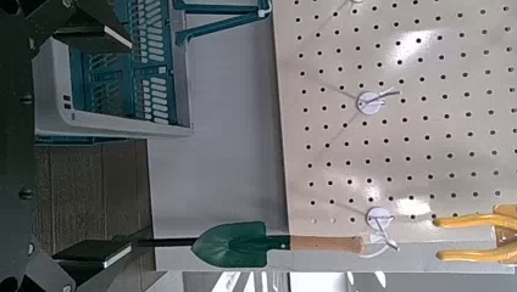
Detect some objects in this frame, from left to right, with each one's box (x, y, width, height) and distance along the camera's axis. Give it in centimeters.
1. teal and gray crate: [33, 0, 238, 145]; 35.4 cm
2. green garden trowel: [183, 221, 180, 47]; 32.6 cm
3. white pegboard: [274, 0, 243, 242]; 39.1 cm
4. white hook: [356, 89, 45, 27]; 39.2 cm
5. yellow-handled pliers: [433, 214, 84, 48]; 29.3 cm

